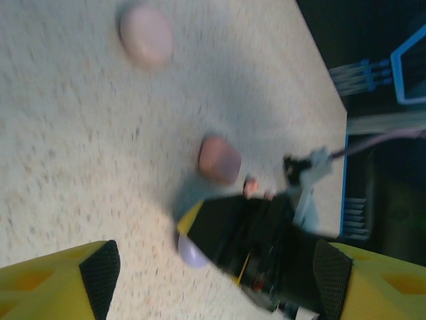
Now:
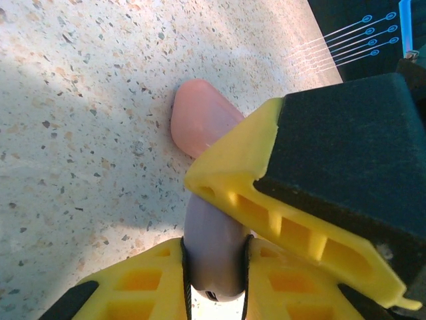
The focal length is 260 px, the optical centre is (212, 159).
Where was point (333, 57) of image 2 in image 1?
[336, 87]
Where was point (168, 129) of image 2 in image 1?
[197, 161]
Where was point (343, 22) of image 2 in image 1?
[344, 62]
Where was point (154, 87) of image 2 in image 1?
[193, 139]
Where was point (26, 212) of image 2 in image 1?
[143, 198]
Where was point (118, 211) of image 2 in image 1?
[172, 201]
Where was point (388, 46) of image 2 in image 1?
[383, 85]
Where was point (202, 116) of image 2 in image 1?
[216, 158]
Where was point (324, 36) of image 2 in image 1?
[329, 71]
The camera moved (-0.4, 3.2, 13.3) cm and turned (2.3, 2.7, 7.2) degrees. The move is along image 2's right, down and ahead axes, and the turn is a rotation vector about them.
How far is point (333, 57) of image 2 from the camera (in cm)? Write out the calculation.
Match in image 1: (336, 87)
Lens distortion: small
Corrected for the turn = (336, 87) rotated by (-2.3, -2.7, -7.2) degrees = (311, 86)
Shift in y = 86 - 57 = 29 px
Pixels from centre = 86 - 159 = -73 px
Depth = (focal length * move down - pixels from centre * move ahead) / shift = (260 * 3.2 - (-73) * 13.3) / 29 = (832 - (-970.9)) / 29 = 1802.9 / 29 = 62.2 cm
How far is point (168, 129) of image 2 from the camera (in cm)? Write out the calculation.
Match in image 1: (197, 161)
Lens distortion: small
Corrected for the turn = (197, 161) rotated by (-2.3, -2.7, -7.2) degrees = (186, 174)
Shift in y = 174 - 129 = 45 px
Pixels from centre = 174 - 159 = 15 px
Depth = (focal length * move down - pixels from centre * move ahead) / shift = (260 * 3.2 - 15 * 13.3) / 45 = (832 - 199.5) / 45 = 632.5 / 45 = 14.1 cm
